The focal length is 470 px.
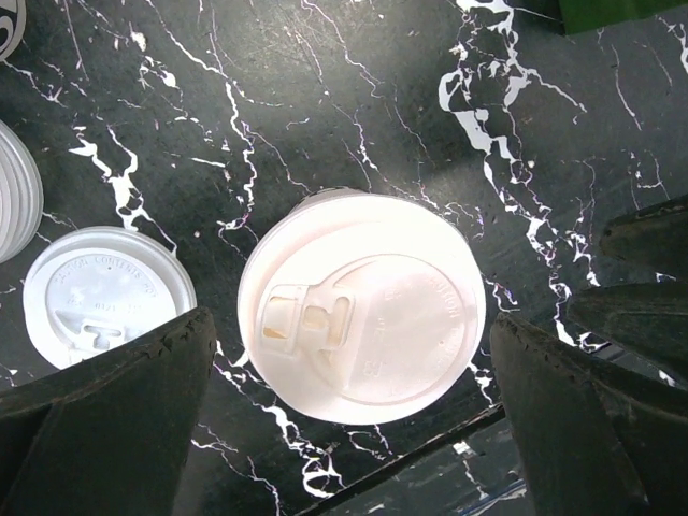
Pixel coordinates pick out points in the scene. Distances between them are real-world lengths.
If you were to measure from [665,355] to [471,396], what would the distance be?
0.218 metres

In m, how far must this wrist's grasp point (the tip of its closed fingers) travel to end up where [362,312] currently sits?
0.010

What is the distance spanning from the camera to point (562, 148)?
27.3 cm

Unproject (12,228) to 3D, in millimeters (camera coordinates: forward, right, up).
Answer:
(231, -162, 14)

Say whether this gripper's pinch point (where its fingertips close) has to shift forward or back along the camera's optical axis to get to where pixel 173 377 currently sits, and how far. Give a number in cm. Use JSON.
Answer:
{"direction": "back", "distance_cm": 3.4}

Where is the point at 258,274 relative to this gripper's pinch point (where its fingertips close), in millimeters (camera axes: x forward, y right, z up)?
(5, -31, 14)

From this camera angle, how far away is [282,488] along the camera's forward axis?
32.6 centimetres

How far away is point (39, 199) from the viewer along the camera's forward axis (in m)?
0.246

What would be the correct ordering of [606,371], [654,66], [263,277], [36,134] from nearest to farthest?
1. [606,371]
2. [263,277]
3. [36,134]
4. [654,66]

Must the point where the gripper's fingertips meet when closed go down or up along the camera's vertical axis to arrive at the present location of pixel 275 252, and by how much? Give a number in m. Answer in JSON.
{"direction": "up", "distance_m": 0.021}

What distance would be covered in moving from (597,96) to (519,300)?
13.2 centimetres

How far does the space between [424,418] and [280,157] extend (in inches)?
7.92

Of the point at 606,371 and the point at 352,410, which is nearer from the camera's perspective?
the point at 606,371

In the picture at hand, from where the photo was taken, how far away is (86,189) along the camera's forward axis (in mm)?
251

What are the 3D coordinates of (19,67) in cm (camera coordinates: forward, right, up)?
(23.0, -15.8, 9.3)

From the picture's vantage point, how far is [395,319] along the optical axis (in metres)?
0.161

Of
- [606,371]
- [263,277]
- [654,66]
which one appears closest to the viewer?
[606,371]

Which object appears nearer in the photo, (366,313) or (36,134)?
(366,313)

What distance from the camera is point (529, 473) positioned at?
4.45 inches

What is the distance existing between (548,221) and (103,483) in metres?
0.273

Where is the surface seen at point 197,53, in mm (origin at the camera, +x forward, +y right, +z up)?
(237, -74, 103)

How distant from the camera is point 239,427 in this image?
12.07 inches

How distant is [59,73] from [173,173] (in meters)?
0.070

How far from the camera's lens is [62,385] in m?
0.085

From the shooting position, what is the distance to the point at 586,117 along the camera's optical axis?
269 millimetres

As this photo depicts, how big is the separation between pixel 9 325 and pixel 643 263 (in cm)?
31.5

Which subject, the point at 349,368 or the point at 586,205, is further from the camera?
the point at 586,205
